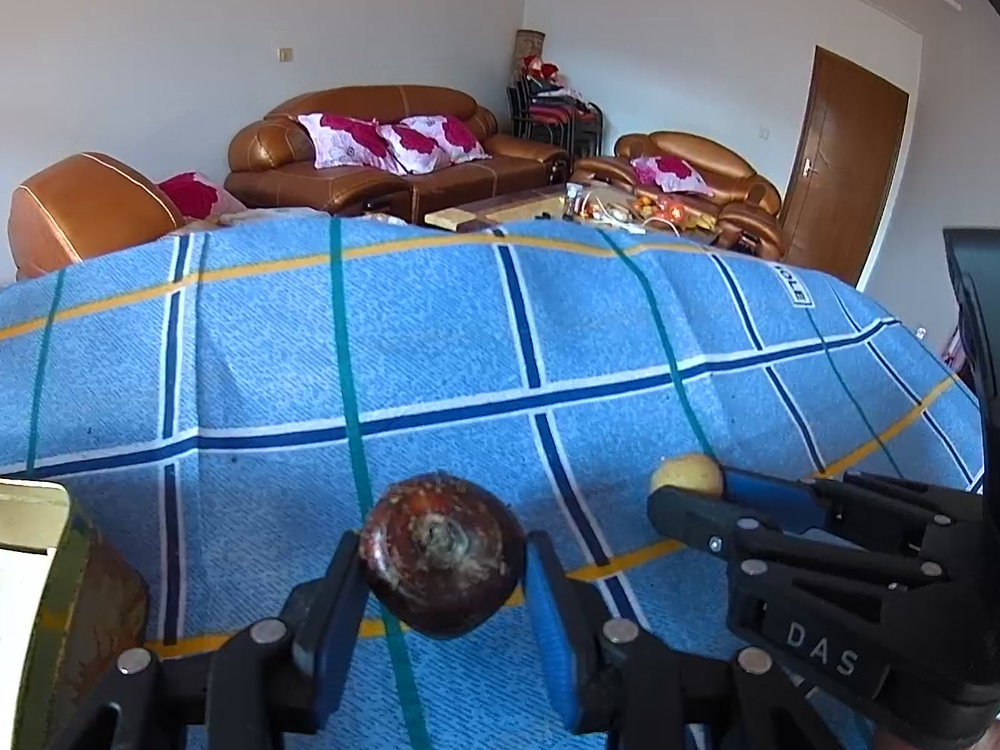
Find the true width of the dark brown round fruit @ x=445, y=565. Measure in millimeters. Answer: Approximately 40 millimeters
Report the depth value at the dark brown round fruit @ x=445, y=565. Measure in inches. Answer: Approximately 4.0 inches
